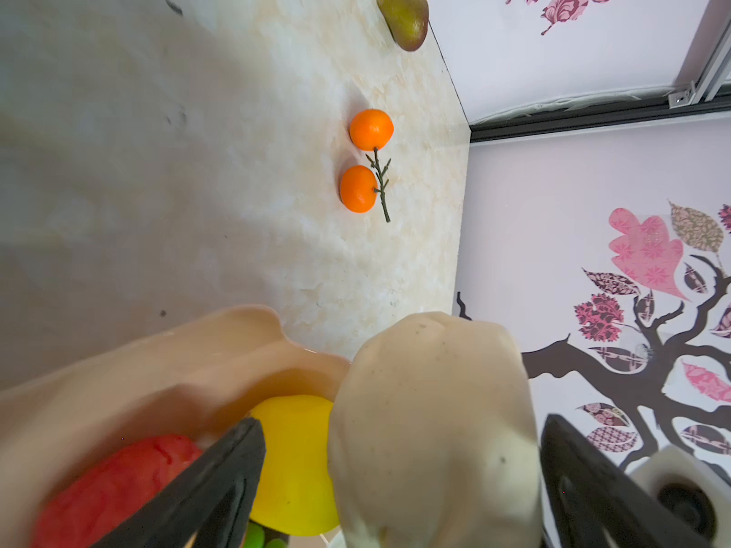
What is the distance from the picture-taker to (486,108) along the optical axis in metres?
0.674

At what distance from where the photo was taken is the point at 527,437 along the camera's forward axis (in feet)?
0.253

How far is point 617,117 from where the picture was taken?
56.1 centimetres

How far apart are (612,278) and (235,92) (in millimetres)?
658

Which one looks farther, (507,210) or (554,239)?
(507,210)

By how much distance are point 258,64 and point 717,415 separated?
750mm

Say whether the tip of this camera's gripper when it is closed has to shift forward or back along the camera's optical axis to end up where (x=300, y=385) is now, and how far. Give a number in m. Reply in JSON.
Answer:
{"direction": "forward", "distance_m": 0.118}

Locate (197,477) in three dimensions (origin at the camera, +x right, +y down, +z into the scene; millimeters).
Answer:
(-40, 46, 81)

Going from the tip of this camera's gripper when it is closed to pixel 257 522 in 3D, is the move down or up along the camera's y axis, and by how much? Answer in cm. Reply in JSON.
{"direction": "down", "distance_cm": 7.2}

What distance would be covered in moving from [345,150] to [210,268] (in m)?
0.170

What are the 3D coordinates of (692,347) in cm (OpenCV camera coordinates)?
(54.9, 11.6, 45.9)

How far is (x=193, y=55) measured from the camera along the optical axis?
18.7cm

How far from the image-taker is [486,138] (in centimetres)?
71.7

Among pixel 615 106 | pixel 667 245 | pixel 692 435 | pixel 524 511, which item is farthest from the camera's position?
pixel 615 106

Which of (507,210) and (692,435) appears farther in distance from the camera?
(507,210)

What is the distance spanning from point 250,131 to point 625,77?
715 millimetres

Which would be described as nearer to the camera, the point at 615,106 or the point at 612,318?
the point at 612,318

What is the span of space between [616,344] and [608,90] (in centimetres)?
48.2

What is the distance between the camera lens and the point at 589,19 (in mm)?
451

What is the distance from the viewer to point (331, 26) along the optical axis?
278 mm

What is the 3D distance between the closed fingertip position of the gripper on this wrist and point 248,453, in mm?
44

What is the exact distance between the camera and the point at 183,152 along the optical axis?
188 millimetres

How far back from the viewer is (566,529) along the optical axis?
0.075 m

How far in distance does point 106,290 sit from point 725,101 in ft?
2.895

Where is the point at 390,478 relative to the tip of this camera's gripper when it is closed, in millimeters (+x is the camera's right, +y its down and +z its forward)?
(-3, 3, -14)

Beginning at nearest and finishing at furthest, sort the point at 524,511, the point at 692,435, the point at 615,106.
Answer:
1. the point at 524,511
2. the point at 692,435
3. the point at 615,106

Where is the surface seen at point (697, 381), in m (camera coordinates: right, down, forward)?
(0.544, 0.166, 0.450)
